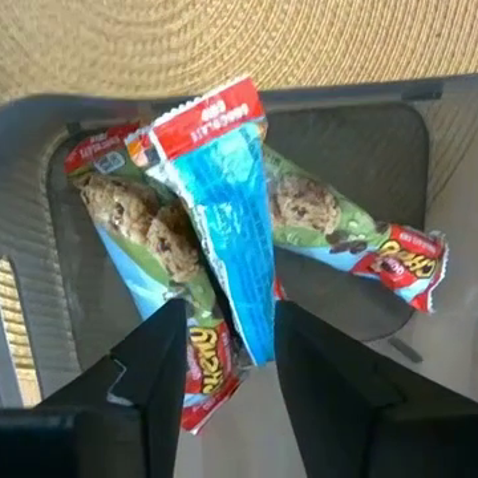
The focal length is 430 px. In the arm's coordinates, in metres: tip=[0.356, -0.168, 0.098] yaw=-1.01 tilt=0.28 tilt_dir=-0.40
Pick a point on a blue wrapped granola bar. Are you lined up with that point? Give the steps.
Blue wrapped granola bar: at (221, 211)
Where the gripper would land: (187, 268)
Gap right in the image ≈ 0.005 m
Gap up in the image ≈ 0.024 m
Image right, in the arm's axes = (cos(yaw), sin(yaw)) = (cos(-1.01), sin(-1.01)) = (0.532, -0.847)
Image up, in the arm's axes = (-sin(yaw), cos(yaw)) = (0.847, 0.532)
Move = gap right × image right + gap up × image up = 0.005 × (0.532, -0.847) + 0.024 × (0.847, 0.532) = (0.023, 0.009) m
New position = tip + move = (0.356, -0.168) + (0.023, 0.009) = (0.379, -0.159) m
Length of the move = √(0.023² + 0.009²) = 0.025 m
Lined up (within 0.02 m)? 0.025 ≥ 0.02, so no
